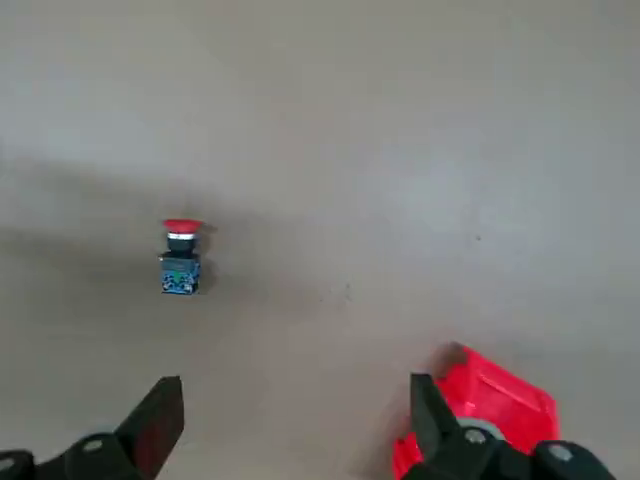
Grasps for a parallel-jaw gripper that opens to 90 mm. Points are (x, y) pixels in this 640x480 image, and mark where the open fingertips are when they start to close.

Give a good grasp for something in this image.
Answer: [[156, 254], [209, 255]]

